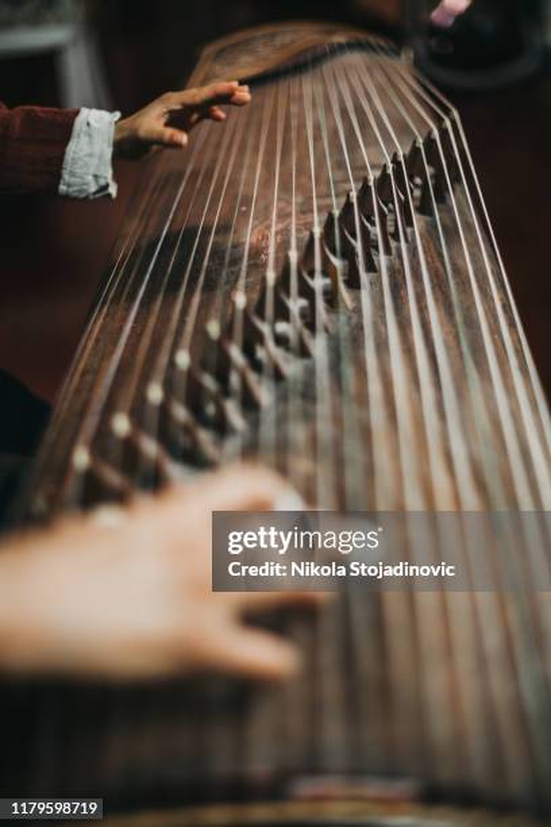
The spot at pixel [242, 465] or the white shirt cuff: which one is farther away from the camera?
the white shirt cuff

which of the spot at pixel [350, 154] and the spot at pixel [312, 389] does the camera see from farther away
the spot at pixel [350, 154]

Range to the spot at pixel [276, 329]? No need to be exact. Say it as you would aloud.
one hundred thirty-one centimetres

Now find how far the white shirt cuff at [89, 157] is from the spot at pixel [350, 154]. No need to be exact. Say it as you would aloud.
thirty-one centimetres

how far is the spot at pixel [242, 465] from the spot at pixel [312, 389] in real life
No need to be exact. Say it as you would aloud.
eleven centimetres

